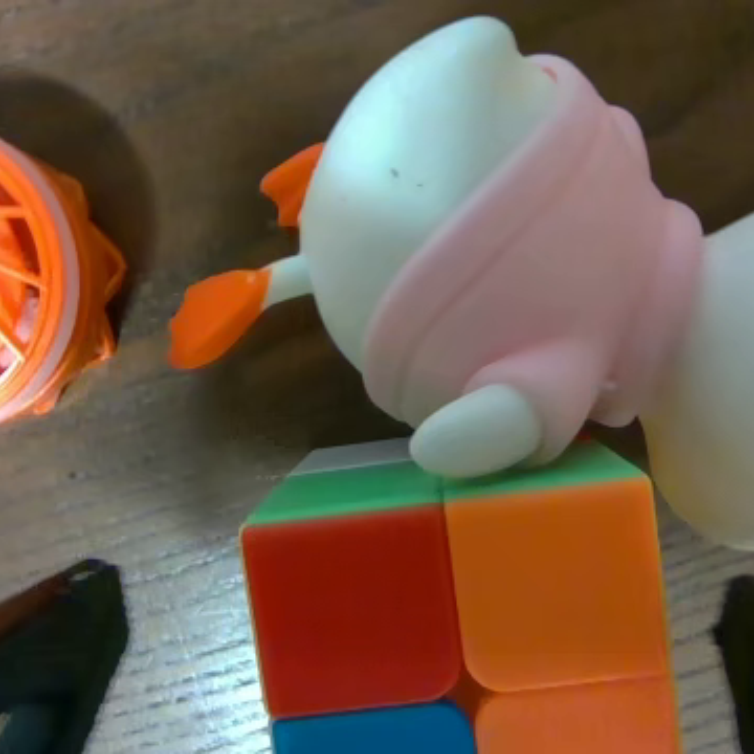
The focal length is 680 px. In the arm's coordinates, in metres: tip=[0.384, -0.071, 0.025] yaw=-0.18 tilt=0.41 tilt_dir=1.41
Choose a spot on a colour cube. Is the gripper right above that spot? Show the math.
Colour cube: pixel (457, 597)
Spot straight below the gripper: (415, 623)
Gap right in the image ≈ 0.006 m
Gap up in the image ≈ 0.008 m
Image right, in the arm's axes = (cos(yaw), sin(yaw)) = (cos(-0.18), sin(-0.18)) = (0.984, -0.179)
Image up, in the arm's axes = (-sin(yaw), cos(yaw)) = (0.179, 0.984)
Move = gap right × image right + gap up × image up = 0.006 × (0.984, -0.179) + 0.008 × (0.179, 0.984) = (0.007, 0.007) m
Target = tip + move = (0.384, -0.071) + (0.007, 0.007) = (0.391, -0.064) m
Length of the move = √(0.007² + 0.007²) = 0.010 m
Lined up (within 0.02 m)? 0.010 < 0.02, so yes
